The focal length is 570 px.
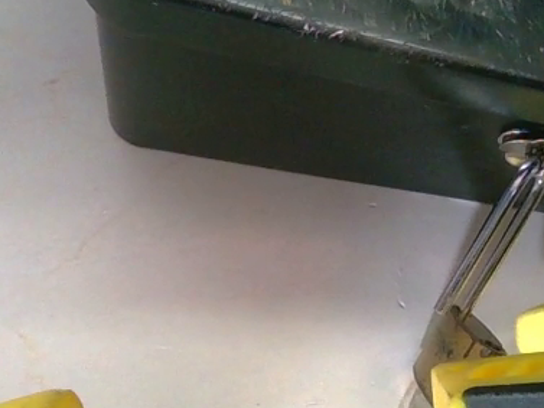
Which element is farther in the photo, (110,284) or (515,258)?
(515,258)

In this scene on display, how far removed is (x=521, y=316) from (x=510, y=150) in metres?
0.06

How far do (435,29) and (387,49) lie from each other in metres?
0.01

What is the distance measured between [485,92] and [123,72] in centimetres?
8.7

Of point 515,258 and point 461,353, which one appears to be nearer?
point 461,353

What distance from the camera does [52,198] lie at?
180 millimetres

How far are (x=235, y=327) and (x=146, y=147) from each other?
2.56 inches

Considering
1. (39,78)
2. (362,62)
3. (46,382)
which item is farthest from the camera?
(39,78)

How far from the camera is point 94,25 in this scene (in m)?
0.20

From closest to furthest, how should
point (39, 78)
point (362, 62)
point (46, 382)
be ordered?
point (362, 62), point (46, 382), point (39, 78)

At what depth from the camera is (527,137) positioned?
0.472 feet

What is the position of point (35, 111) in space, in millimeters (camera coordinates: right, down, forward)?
(-74, -29, 186)

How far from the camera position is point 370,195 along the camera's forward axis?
7.96 inches

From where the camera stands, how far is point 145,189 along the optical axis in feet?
0.61

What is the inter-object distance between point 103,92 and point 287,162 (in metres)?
0.07

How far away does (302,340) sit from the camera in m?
0.18

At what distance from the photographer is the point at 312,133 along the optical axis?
0.540ft

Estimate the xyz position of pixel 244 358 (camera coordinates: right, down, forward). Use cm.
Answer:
(-0.8, 4.8, 17.8)

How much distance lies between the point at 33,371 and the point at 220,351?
0.170ft

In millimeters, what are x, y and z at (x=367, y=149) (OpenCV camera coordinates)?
(29, -17, 171)

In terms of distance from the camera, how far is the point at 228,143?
177 mm

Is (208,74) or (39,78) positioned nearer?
(208,74)

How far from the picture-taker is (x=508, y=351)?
0.20m
